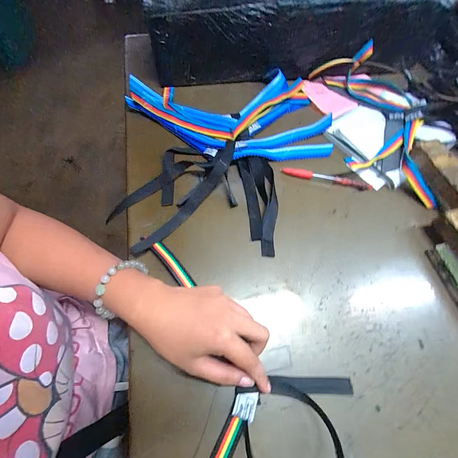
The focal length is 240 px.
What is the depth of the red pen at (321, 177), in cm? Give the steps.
Opposite edges: (281, 169), (371, 187)
True span parallel to the image plane ≈ 13.8 cm
Span in pixels = √((371 − 281)² + (187 − 169)²) = 92 px
Distance = focal length × true span / span in pixels = 240 × 13.8 / 92 = 36.0 cm
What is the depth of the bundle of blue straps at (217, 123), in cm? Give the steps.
Opposite edges: (152, 119), (331, 115)
True span parallel to the image plane ≈ 29.8 cm
Span in pixels = √((331 − 152)² + (119 − 115)²) = 179 px
Distance = focal length × true span / span in pixels = 240 × 29.8 / 179 = 40.0 cm
